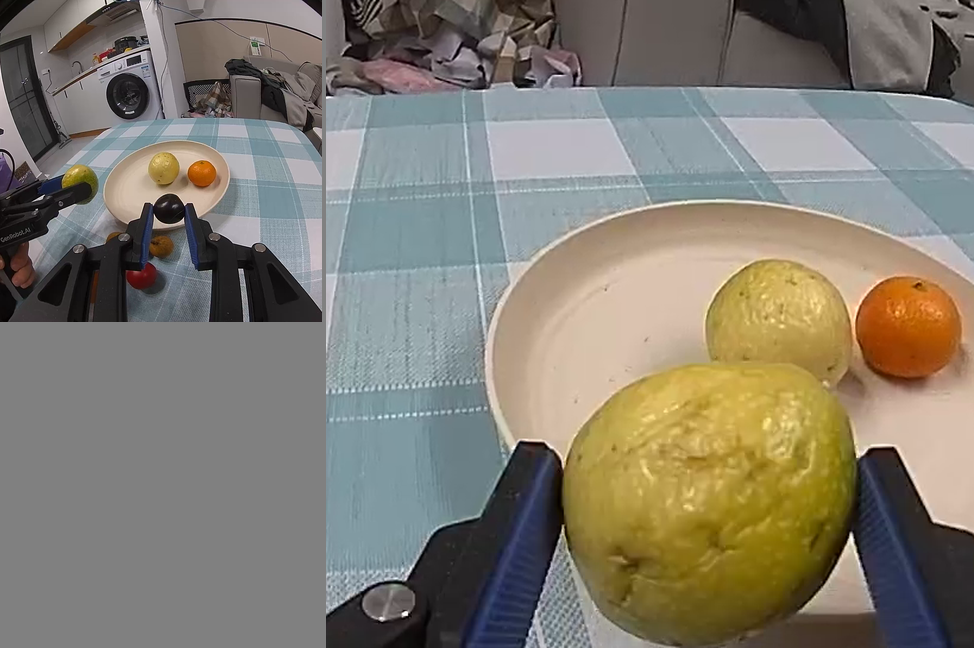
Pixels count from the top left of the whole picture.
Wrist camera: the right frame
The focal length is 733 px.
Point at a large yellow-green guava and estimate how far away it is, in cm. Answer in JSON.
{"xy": [709, 504], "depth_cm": 9.8}
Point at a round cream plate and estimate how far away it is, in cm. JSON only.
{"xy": [608, 336], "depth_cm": 26.3}
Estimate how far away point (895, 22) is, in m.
1.152
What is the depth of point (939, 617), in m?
0.077
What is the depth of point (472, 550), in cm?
8.9
